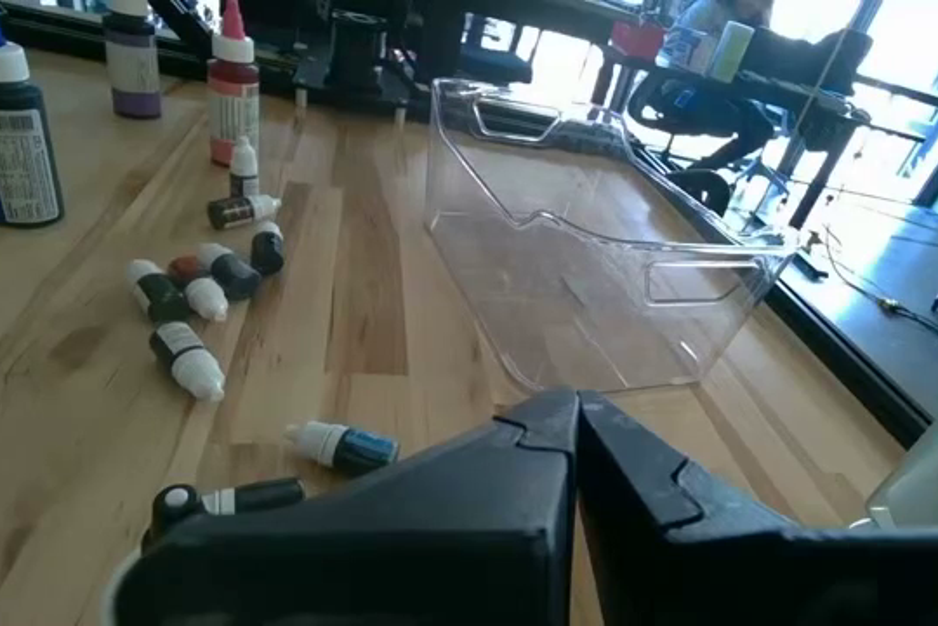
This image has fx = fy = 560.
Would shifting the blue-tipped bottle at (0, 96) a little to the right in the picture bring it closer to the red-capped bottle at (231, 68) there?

Yes

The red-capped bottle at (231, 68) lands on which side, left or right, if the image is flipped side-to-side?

Right

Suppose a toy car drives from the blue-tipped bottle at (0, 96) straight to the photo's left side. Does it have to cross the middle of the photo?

No

